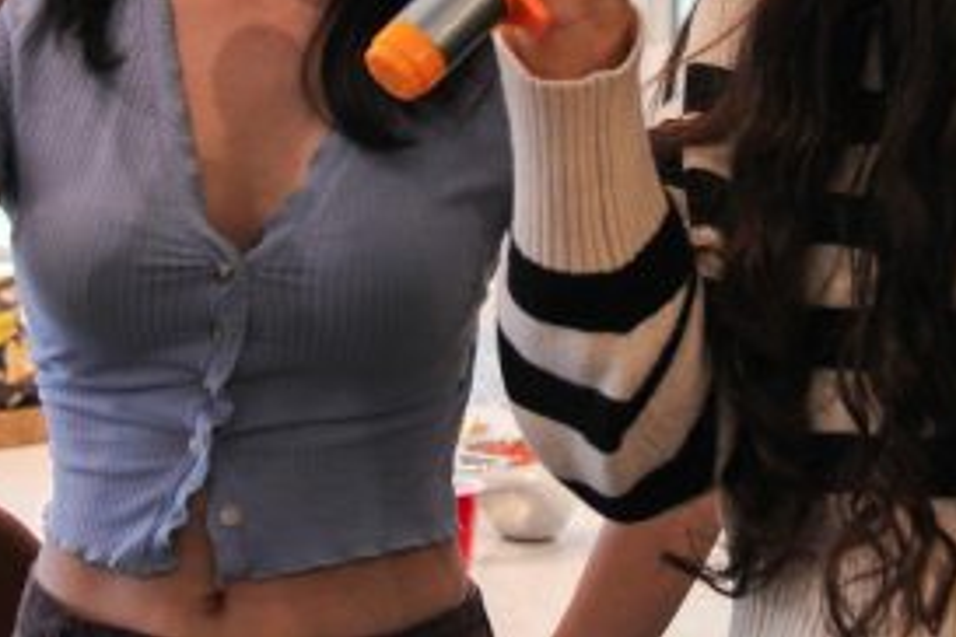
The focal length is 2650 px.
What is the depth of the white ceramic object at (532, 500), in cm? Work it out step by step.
Edges: (481, 505), (574, 505)
Physical span ≈ 9.2 cm
Apparent span = 574 − 481 = 93 px
Distance = focal length × physical span ÷ apparent span = 2650 × 9.2 ÷ 93 = 262.2 cm
